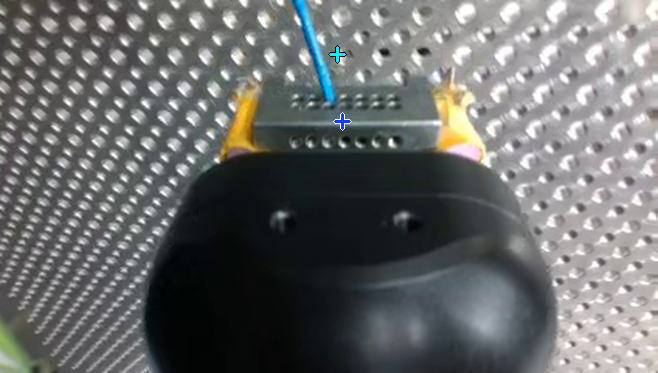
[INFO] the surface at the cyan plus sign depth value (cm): 24.9
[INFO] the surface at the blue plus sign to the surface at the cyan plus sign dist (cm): 14.3
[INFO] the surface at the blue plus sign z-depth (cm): 11.7
